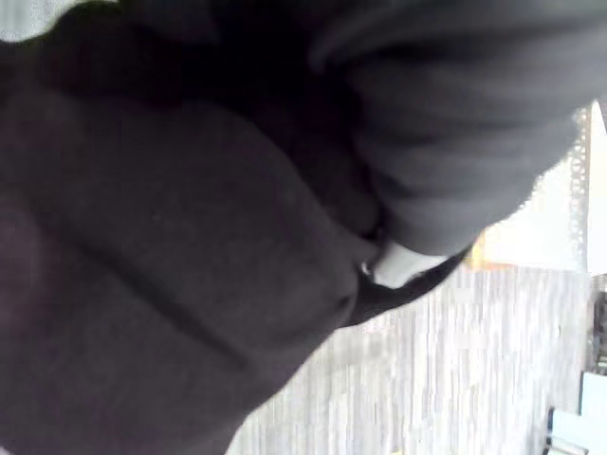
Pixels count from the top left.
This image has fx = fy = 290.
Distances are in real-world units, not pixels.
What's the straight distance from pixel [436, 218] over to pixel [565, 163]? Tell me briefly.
Somewhere around 470 millimetres.
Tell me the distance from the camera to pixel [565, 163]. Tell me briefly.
Roughly 392 millimetres from the viewpoint.
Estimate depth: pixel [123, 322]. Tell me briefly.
Looks like 61 millimetres.
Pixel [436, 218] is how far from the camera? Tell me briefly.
Close to 62 millimetres.
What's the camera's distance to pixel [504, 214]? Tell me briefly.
66 millimetres.
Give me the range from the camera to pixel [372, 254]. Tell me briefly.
81 millimetres, roughly.
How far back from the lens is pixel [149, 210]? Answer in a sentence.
That's 60 millimetres.
